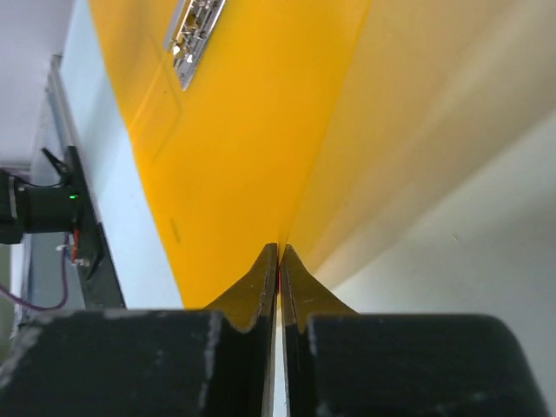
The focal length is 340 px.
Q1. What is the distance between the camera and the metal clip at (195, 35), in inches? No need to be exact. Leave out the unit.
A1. 10

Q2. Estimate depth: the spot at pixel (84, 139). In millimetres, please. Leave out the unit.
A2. 495

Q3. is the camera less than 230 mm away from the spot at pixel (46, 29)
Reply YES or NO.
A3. NO

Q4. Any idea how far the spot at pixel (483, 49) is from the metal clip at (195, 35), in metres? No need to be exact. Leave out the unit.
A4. 0.21

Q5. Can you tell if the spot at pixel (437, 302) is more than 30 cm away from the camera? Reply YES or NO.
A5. NO

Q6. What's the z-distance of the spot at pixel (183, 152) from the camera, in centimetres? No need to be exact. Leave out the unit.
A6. 29

